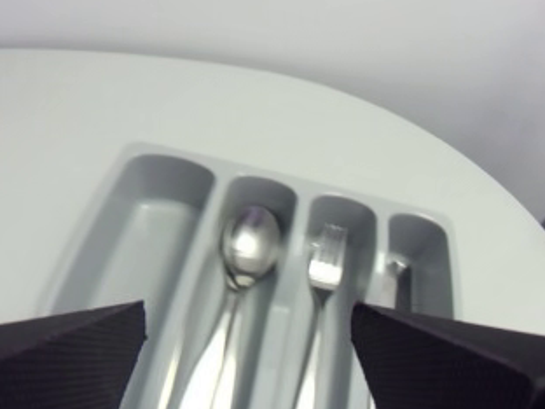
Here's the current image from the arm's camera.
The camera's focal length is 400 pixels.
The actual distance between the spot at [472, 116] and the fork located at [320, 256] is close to 422 mm.
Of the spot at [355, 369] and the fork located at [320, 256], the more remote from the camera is the fork located at [320, 256].
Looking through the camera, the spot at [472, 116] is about 578 mm away.
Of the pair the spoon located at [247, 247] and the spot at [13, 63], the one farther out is the spot at [13, 63].
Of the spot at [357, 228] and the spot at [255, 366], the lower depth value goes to the spot at [255, 366].
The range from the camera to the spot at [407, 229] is 329 mm.
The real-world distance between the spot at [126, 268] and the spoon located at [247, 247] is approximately 98 mm.
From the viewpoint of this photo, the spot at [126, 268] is 300 mm away.
